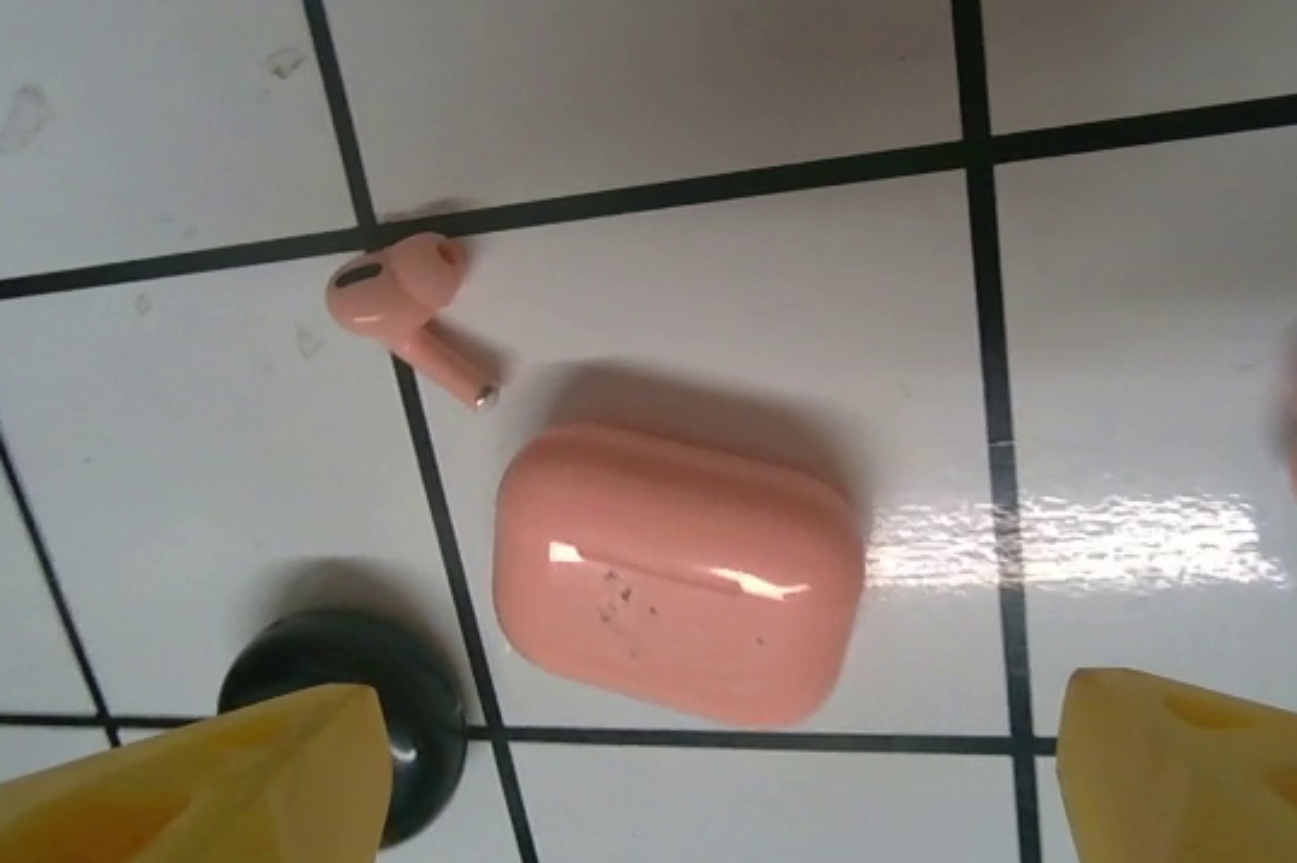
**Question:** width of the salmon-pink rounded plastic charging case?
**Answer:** 59 mm

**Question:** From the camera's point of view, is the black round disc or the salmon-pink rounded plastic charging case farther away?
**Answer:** the black round disc

